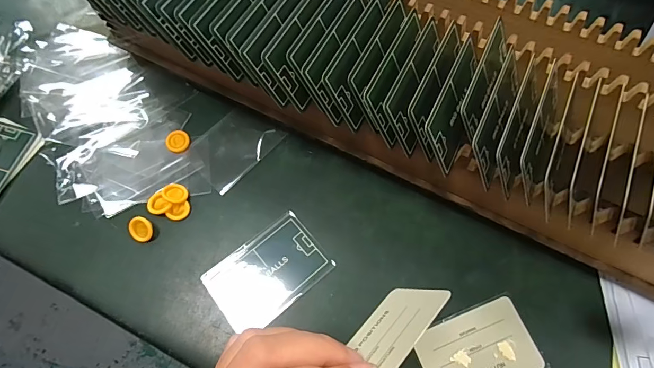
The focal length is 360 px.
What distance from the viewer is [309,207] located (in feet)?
1.014

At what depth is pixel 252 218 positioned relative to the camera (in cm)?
30.3

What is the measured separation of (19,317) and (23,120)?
925mm

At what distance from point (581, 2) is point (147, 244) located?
51.0cm

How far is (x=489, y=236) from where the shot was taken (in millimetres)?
295

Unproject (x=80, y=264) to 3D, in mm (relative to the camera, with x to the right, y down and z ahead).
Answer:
(-197, 65, 286)

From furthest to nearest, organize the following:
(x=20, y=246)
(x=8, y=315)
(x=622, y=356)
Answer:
(x=8, y=315) → (x=20, y=246) → (x=622, y=356)

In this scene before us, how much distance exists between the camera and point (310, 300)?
0.279 meters

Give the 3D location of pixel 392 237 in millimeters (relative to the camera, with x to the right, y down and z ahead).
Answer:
(54, 44, 295)

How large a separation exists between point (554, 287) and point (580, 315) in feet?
0.084

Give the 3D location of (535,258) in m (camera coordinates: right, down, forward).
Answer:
(0.171, 0.061, 0.293)

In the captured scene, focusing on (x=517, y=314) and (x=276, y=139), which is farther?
(x=276, y=139)

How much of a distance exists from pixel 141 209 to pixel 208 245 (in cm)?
6.5

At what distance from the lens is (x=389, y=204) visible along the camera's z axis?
0.305 m

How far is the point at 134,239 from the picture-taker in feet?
0.942

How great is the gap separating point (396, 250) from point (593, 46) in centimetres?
23.3

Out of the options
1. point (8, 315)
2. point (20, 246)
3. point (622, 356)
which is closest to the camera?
point (622, 356)

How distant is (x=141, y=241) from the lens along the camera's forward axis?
0.288m

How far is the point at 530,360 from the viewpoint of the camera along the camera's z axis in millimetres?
262

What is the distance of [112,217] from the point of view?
0.980ft

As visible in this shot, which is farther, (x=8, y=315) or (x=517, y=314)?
(x=8, y=315)

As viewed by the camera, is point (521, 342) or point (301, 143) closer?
point (521, 342)

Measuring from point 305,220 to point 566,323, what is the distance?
0.219 meters
